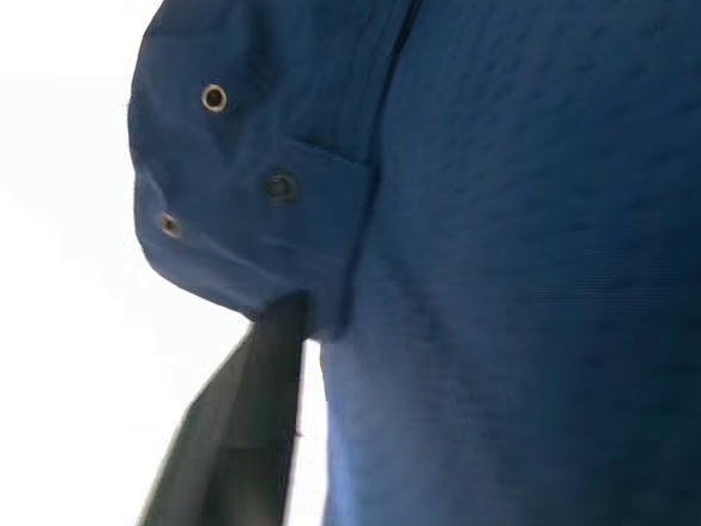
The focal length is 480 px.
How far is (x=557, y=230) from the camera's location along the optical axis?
0.08 metres

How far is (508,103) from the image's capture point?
97 millimetres

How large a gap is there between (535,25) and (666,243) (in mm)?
53

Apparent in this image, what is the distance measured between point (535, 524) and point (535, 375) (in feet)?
0.09

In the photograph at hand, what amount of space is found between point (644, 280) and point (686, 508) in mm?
34

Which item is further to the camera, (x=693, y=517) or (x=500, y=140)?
(x=500, y=140)

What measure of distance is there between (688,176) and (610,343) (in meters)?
0.03

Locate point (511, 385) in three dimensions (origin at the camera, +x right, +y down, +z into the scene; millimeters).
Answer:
(31, 23, 89)

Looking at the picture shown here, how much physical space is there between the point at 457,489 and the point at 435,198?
0.07 m

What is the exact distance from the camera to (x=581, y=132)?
3.26 inches

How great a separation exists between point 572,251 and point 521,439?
0.04 m

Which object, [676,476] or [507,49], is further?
[507,49]

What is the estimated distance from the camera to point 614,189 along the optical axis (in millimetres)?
76

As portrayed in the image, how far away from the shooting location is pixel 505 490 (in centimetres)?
9.0

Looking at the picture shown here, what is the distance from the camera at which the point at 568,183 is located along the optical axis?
8.3cm

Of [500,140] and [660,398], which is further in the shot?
[500,140]

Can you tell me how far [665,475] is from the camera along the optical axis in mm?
69

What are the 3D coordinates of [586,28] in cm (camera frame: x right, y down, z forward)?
(4.3, -4.3, 8.5)

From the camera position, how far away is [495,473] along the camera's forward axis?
92mm

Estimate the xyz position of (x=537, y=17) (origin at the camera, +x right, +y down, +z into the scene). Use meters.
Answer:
(0.038, -0.050, 0.095)

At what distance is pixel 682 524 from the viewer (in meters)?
0.07
